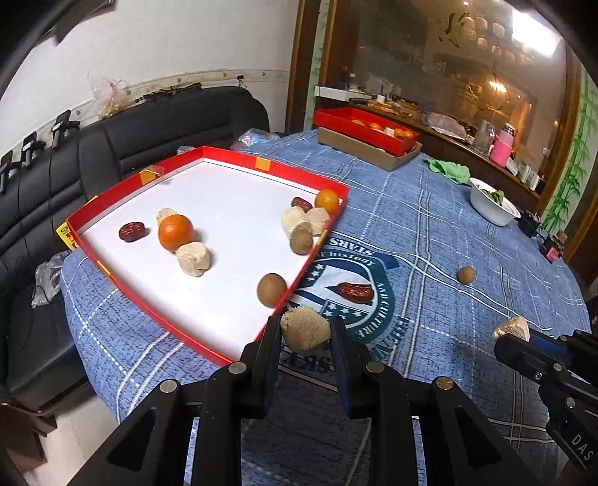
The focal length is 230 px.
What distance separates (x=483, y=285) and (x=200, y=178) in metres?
0.424

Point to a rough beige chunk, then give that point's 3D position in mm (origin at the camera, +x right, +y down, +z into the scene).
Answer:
(305, 333), at (3, 34, 114)

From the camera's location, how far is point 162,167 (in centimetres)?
26.4

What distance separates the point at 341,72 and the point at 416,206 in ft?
3.867

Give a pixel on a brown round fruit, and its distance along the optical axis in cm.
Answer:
(272, 290), 16.7 cm

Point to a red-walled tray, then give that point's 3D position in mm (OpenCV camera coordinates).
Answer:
(209, 353), at (-54, 53, 123)

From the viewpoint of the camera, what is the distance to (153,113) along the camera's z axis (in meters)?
0.732

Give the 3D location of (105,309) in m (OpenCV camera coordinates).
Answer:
(-0.164, 0.037, 0.140)

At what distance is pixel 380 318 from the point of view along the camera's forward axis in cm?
18.6

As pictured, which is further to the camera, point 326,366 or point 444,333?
point 444,333

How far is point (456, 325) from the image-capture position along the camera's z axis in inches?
7.27

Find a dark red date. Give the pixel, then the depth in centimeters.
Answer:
[132, 231], 18.4 centimeters

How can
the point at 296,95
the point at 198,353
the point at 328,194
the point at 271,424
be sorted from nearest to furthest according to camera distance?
the point at 271,424
the point at 198,353
the point at 328,194
the point at 296,95

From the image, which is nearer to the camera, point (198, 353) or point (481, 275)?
point (198, 353)

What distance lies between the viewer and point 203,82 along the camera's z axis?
0.920 meters

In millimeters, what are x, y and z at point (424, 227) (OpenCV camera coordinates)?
(182, -55, 301)

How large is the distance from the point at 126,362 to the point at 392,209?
14.42 inches

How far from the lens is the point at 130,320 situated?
0.469 feet

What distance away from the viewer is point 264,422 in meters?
0.116

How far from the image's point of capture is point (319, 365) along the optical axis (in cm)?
15.2

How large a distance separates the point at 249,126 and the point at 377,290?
125.9 centimetres

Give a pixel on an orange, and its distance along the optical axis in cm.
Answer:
(176, 231), 17.6 cm

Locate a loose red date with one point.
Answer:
(355, 292)
